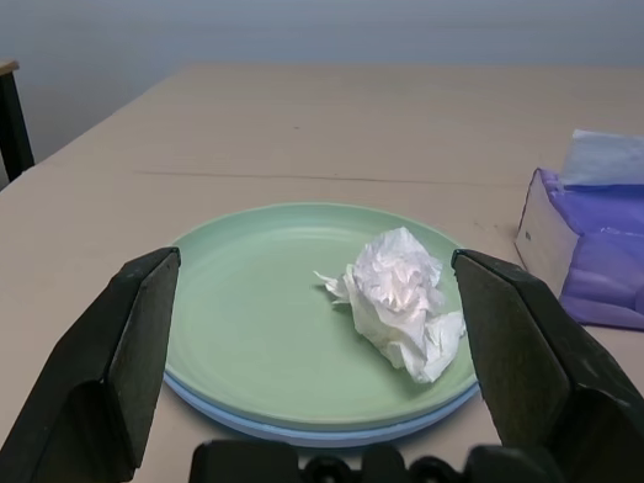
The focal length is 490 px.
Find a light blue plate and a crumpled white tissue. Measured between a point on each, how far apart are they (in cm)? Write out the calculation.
Light blue plate: pixel (259, 428), depth ~ 19.3 cm
Crumpled white tissue: pixel (402, 301), depth ~ 21.4 cm
Difference across the image ~ 7.8 cm
Depth difference = 21.4 - 19.3 = 2.1 cm
Total distance = sqrt(difference across the image**2 + depth difference**2) = sqrt(7.8**2 + 2.1**2) = 8.1 cm
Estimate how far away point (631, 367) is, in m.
0.24
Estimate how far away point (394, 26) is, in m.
1.30
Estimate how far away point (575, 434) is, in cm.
7.6
